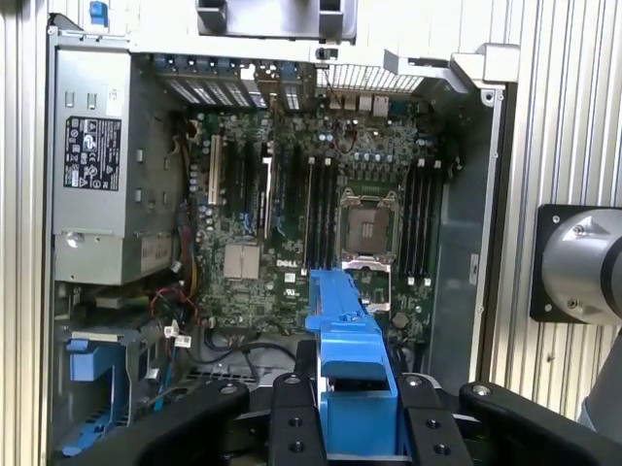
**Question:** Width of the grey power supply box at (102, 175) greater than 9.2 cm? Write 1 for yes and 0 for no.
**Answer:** 1

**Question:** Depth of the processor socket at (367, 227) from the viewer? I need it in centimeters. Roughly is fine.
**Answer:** 50 cm

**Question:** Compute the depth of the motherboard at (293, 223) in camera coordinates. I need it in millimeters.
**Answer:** 501 mm

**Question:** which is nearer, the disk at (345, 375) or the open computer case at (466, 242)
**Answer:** The disk

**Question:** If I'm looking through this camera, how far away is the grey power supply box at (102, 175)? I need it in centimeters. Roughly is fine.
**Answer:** 35 cm

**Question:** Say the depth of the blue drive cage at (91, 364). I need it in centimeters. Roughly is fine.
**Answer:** 37 cm

